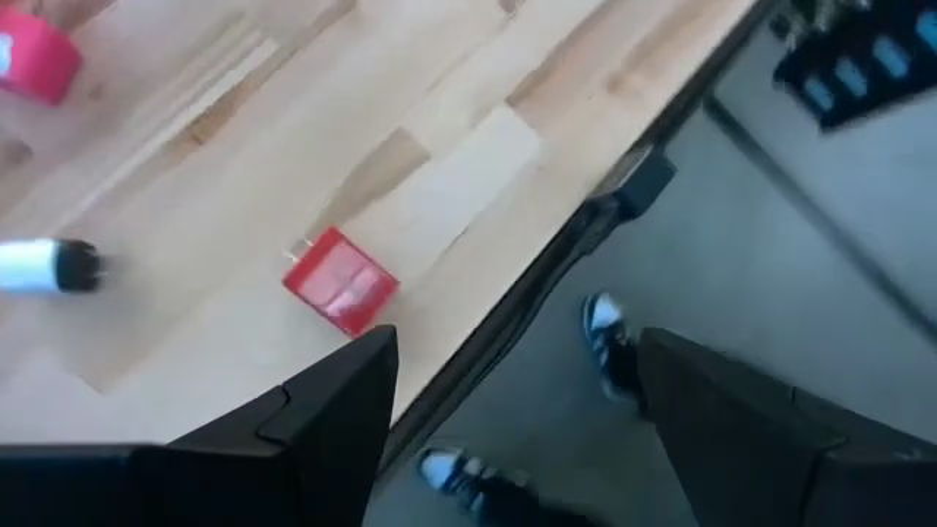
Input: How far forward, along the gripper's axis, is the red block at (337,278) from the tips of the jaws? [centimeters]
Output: around 16.7 centimetres
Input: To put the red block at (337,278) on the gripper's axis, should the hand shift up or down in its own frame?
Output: down
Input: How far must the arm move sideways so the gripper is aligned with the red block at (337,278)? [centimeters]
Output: left: 9.1 centimetres
